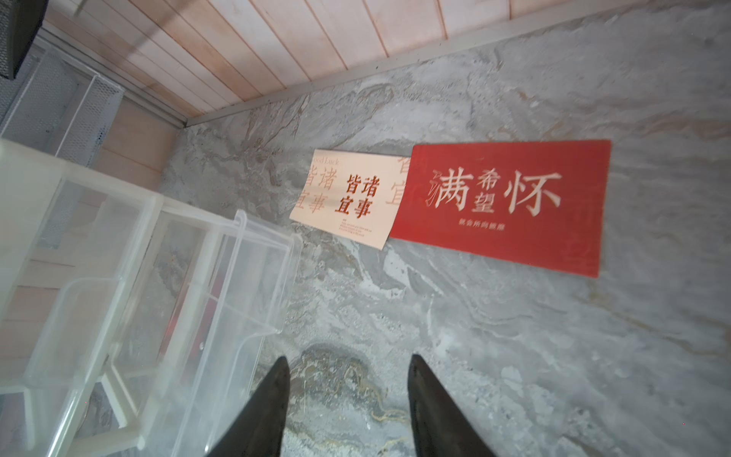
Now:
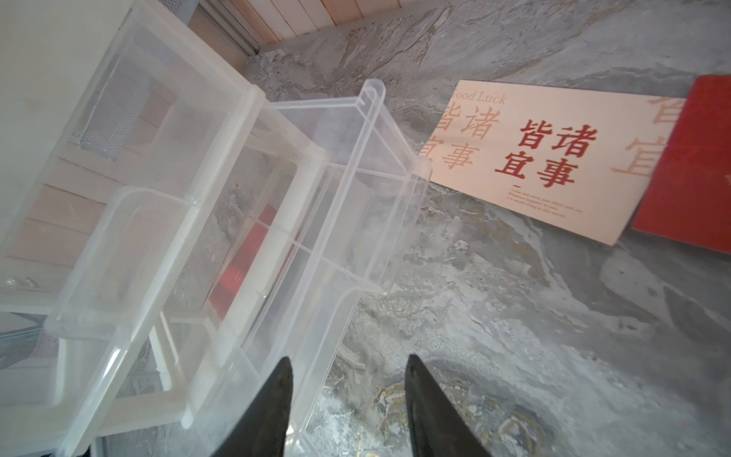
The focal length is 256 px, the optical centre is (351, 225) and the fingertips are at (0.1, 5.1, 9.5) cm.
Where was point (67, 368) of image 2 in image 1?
[36, 420]
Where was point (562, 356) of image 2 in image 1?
[369, 320]
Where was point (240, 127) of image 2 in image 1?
[147, 223]
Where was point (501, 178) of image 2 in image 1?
[337, 215]
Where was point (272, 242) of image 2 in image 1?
[191, 295]
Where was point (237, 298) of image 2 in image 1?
[171, 341]
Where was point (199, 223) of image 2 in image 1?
[127, 290]
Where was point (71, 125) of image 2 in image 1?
[29, 250]
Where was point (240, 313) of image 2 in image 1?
[174, 349]
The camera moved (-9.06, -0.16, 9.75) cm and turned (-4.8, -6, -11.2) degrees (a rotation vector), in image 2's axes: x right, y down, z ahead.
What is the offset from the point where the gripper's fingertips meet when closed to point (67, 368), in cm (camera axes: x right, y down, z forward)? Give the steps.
Match in image 1: (36, 420)
Lens distortion: small, but non-square pixels can throw off triangulation
Estimated depth ≈ 14.9 cm
Right of the camera ≈ -16.5 cm
Down from the camera ≈ 7.8 cm
From the fingertips = (right, down, depth) - fingertips = (-16.5, 7.8, 14.9) - (0.1, 5.1, 9.5) = (-16.6, 2.7, 5.4) cm
Would the fingertips close on that exact spot? no
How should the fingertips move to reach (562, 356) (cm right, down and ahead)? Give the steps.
Match in image 1: (369, 320)
Lens distortion: small
Without the rotation = (369, 320) rotated by (4.8, 6, 11.2) degrees = (379, 301)
Parallax in x = 379 - 562 = -183 px
Pixels from centre = 379 - 351 = 28 px
Depth = (focal length · move right - pixels from centre · move ahead) / parallax = (256 · (-9.06) - 28 · 9.75) / (-183) = (-2319.36 - 273) / (-183) = -2592.36 / (-183) = 14.2 cm
Right of the camera ≈ 11.8 cm
Down from the camera ≈ 6.8 cm
From the fingertips = (right, down, depth) - fingertips = (11.8, 6.8, 14.2) - (0.1, 5.1, 9.5) = (11.7, 1.7, 4.7) cm
Would the fingertips close on that exact spot? no
